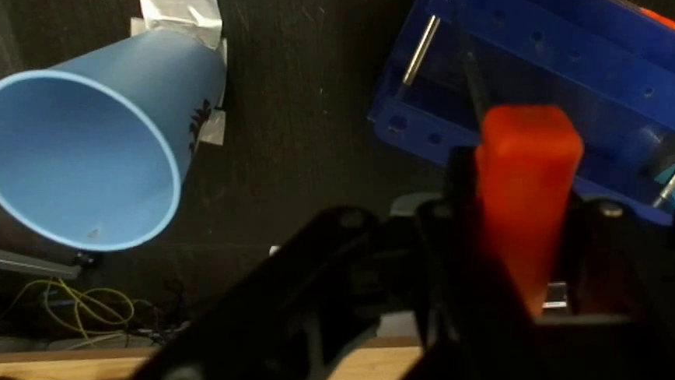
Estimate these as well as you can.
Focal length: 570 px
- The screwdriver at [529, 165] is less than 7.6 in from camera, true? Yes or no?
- Yes.
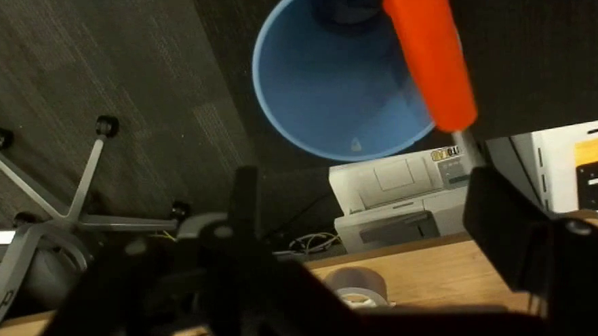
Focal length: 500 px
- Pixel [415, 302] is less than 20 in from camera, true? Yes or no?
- No.
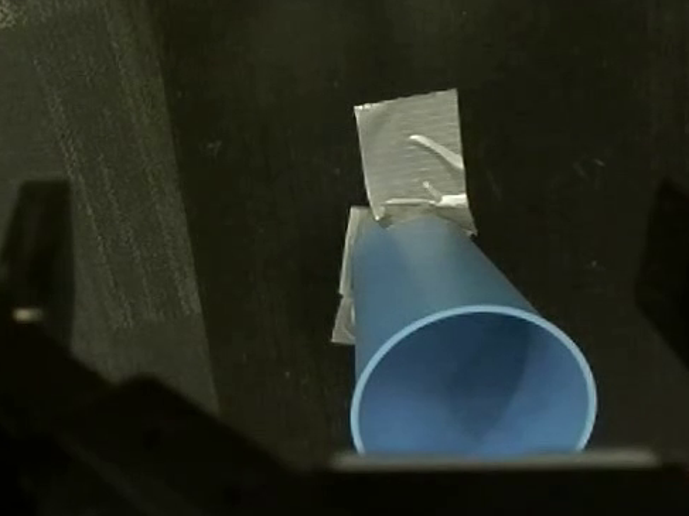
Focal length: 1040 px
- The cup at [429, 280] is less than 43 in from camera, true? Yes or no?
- Yes.
